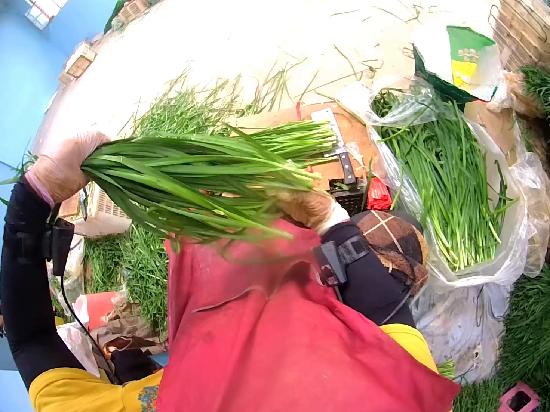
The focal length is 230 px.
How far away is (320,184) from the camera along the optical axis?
0.631 m

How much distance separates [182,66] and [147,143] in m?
1.728

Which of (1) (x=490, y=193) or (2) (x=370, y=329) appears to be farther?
(1) (x=490, y=193)

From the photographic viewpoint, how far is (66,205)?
94.3 cm

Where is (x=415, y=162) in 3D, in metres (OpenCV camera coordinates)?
(0.366, -0.113, 0.513)

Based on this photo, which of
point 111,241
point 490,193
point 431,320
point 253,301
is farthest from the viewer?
point 111,241

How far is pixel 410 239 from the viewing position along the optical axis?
0.385 metres

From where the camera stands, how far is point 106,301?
0.921m

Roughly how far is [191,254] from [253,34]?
163.0cm

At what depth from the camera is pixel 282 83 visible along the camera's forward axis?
1.119 meters

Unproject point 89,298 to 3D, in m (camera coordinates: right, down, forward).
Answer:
(-0.963, 0.486, 0.825)

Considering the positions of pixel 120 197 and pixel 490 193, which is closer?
pixel 120 197

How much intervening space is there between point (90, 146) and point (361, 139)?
65.8cm

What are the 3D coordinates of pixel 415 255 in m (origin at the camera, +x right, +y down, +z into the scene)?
(0.274, 0.098, 0.384)

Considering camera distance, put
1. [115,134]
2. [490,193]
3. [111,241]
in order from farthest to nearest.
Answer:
[115,134], [111,241], [490,193]

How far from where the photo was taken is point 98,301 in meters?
0.870

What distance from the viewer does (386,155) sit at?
54.4 centimetres

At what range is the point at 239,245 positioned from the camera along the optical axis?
45.5cm

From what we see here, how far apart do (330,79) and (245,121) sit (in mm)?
612

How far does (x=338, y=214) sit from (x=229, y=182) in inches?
7.49

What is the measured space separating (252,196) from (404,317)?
303 millimetres

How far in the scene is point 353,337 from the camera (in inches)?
9.87

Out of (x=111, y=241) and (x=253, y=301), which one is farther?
(x=111, y=241)
